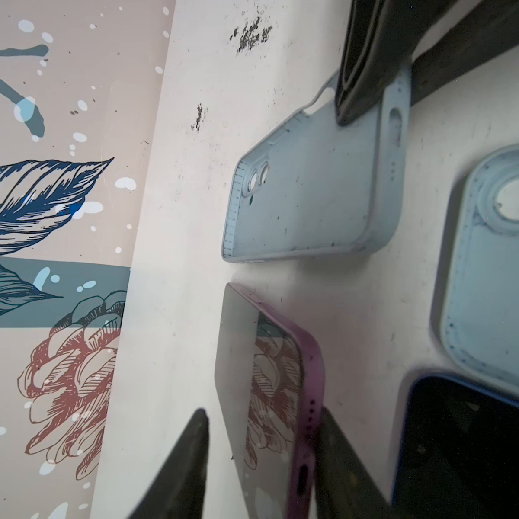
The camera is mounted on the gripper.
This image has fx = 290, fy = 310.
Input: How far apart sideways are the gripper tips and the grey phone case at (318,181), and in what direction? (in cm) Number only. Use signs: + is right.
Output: 3
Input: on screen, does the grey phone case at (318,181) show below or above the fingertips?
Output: above
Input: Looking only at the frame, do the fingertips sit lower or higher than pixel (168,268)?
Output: lower
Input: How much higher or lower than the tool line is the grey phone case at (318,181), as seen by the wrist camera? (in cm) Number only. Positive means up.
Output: 6
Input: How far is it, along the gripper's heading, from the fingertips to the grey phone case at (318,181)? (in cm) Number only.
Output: 7
